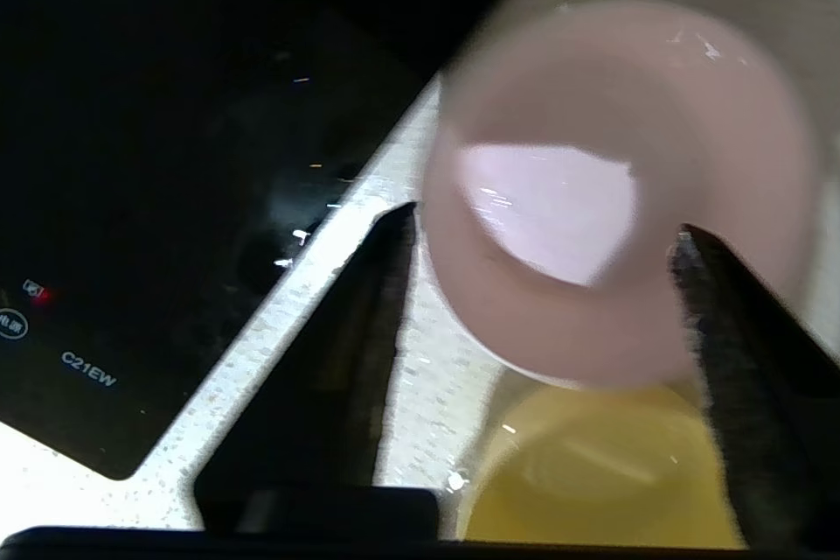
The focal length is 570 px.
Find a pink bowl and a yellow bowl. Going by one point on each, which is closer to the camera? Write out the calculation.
Pink bowl: pixel (622, 192), depth ≈ 21.9 cm
Yellow bowl: pixel (597, 472), depth ≈ 26.0 cm
Comparison: 21.9 < 26.0
Closer: pink bowl
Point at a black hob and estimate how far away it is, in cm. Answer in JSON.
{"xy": [107, 192], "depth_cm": 20.3}
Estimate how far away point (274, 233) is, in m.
0.213
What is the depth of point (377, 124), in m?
0.203
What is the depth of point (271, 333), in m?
0.230
